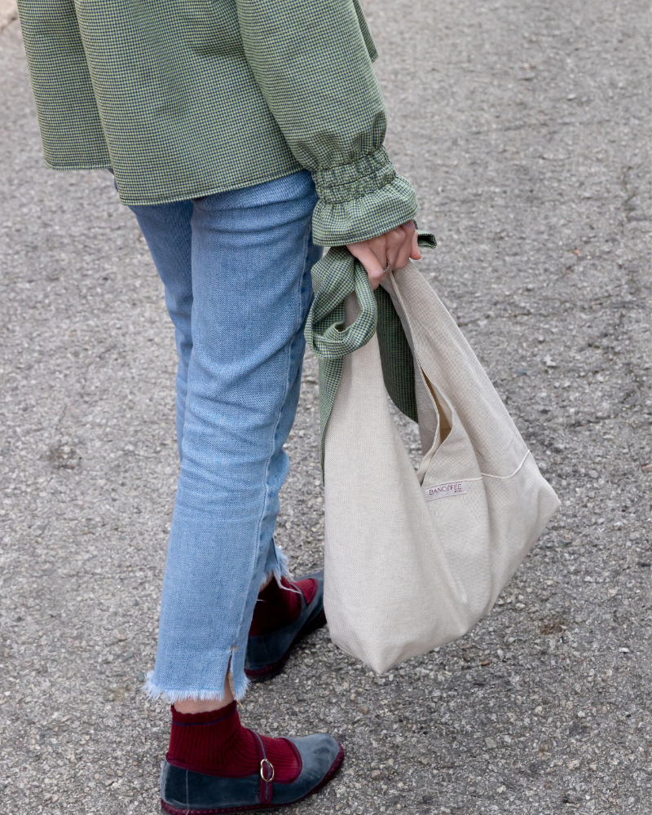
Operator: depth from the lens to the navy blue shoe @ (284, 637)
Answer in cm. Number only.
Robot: 200.0
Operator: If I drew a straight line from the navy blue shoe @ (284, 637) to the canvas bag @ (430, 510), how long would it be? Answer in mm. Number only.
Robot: 418
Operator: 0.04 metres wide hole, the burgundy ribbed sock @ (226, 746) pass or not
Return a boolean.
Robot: False
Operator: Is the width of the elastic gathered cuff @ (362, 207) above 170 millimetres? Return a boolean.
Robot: False
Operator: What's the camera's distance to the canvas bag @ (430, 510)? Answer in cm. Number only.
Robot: 168.8
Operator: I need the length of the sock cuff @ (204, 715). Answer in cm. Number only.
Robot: 7.9
